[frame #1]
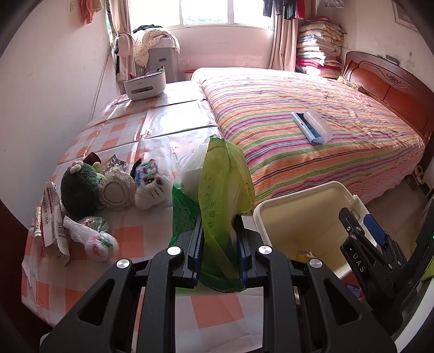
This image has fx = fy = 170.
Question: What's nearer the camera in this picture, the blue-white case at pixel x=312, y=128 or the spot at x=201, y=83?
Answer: the blue-white case at pixel x=312, y=128

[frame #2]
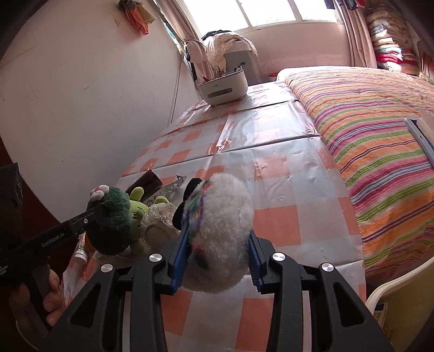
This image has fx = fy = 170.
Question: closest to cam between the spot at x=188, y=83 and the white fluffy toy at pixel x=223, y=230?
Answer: the white fluffy toy at pixel x=223, y=230

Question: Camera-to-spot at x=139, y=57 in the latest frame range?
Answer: 0.759 meters

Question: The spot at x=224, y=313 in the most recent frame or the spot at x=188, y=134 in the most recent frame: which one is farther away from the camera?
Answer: the spot at x=188, y=134 in the most recent frame

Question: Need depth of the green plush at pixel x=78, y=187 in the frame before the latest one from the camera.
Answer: 0.201 meters

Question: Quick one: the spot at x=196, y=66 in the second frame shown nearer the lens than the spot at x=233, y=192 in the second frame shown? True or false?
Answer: false

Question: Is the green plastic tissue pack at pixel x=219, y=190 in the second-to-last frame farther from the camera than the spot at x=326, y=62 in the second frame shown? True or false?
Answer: false

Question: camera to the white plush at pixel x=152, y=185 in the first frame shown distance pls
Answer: 0.244 meters

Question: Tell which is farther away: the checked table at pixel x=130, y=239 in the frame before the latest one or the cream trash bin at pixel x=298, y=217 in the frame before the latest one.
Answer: the cream trash bin

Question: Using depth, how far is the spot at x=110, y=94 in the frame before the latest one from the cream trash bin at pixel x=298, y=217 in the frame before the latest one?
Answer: 1.575 meters

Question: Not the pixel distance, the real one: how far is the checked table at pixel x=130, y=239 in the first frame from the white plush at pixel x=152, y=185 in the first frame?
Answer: 0.094 meters

